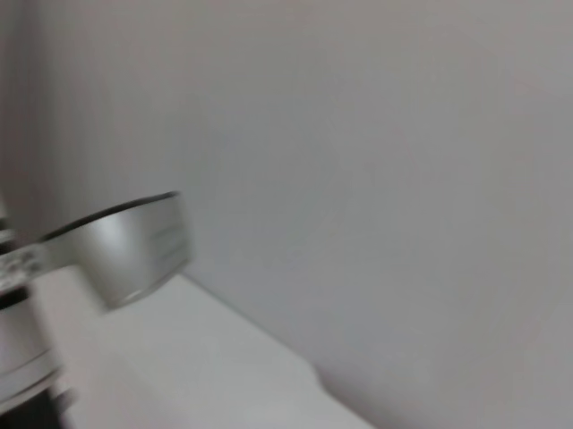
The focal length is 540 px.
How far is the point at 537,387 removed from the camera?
46.1 centimetres

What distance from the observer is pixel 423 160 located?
1.549 feet

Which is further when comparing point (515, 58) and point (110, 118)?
point (110, 118)

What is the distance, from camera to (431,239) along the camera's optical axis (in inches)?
19.23

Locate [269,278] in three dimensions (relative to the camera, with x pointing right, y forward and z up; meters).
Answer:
(-0.027, 0.649, -0.075)

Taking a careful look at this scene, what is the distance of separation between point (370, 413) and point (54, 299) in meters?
0.398

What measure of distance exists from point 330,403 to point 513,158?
310mm

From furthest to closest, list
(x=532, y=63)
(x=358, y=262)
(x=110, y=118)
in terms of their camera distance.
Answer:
(x=110, y=118) → (x=358, y=262) → (x=532, y=63)

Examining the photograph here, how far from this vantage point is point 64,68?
83.5 cm

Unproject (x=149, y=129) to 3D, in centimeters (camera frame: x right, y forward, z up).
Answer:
(-19.3, 73.3, 11.7)

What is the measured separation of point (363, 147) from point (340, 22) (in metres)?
0.114

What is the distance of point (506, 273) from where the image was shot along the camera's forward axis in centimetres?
45.1

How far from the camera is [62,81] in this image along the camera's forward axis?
849mm

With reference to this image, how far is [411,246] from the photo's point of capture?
0.505 metres

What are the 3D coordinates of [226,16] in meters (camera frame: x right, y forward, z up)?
(-0.071, 0.584, 0.214)

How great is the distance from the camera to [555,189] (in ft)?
1.339

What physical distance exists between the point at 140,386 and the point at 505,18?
466 millimetres

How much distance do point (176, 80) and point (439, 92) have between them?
349mm

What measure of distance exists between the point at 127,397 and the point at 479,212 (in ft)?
1.222

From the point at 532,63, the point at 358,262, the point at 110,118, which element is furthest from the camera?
the point at 110,118

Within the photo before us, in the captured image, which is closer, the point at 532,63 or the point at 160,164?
the point at 532,63

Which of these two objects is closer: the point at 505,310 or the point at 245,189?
the point at 505,310

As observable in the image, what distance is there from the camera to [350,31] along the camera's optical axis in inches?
19.13
